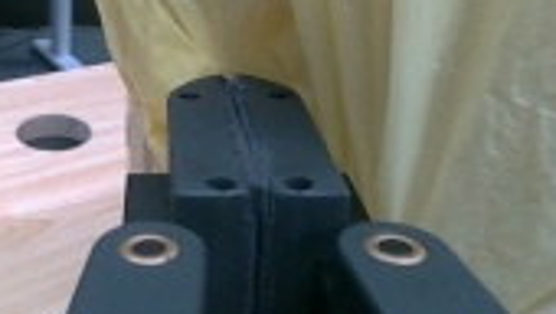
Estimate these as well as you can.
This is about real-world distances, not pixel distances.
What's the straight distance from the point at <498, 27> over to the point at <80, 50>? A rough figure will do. 202 centimetres.
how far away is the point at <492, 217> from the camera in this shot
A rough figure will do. 13 centimetres.
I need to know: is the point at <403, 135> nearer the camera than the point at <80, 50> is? Yes.
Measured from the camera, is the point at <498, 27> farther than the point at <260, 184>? Yes.
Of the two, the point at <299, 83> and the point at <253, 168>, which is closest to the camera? The point at <253, 168>.
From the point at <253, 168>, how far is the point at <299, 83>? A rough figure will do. 4 centimetres.
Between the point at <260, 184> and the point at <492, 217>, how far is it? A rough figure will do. 6 centimetres.
